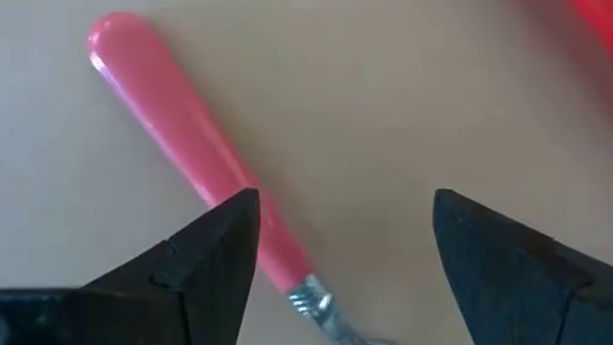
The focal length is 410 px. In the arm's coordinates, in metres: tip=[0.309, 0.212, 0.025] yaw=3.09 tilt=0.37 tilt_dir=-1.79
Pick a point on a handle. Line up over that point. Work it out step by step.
Handle: pixel (270, 244)
Going straight down, the gripper lands at: (337, 193)
Gap right in the picture ≈ -0.021 m
Gap up in the picture ≈ -0.014 m
Picture right, in the arm's axes = (cos(yaw), sin(yaw)) = (cos(3.09), sin(3.09)) = (-0.999, 0.052)
Picture up, in the arm's axes = (-sin(yaw), cos(yaw)) = (-0.052, -0.999)
Move = gap right × picture right + gap up × picture up = -0.021 × (-0.999, 0.052) + (-0.014) × (-0.052, -0.999) = (0.022, 0.013) m
Target = tip + move = (0.309, 0.212) + (0.022, 0.013) = (0.331, 0.225) m
Length of the move = √(0.022² + 0.013²) = 0.026 m
Already lined up (within 0.02 m)? 0.026 ≥ 0.02, so no
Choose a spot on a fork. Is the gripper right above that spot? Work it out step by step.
Fork: pixel (176, 145)
Going straight down, the gripper lands at: (337, 193)
Gap right in the picture ≈ -0.050 m
Gap up in the picture ≈ 0.016 m
Picture right, in the arm's axes = (cos(yaw), sin(yaw)) = (cos(3.09), sin(3.09)) = (-0.999, 0.052)
Picture up, in the arm's axes = (-sin(yaw), cos(yaw)) = (-0.052, -0.999)
Move = gap right × picture right + gap up × picture up = -0.050 × (-0.999, 0.052) + 0.016 × (-0.052, -0.999) = (0.049, -0.019) m
Target = tip + move = (0.309, 0.212) + (0.049, -0.019) = (0.358, 0.193) m
Length of the move = √(0.049² + (-0.019)²) = 0.053 m
Lined up (within 0.02 m)? 0.053 ≥ 0.02, so no
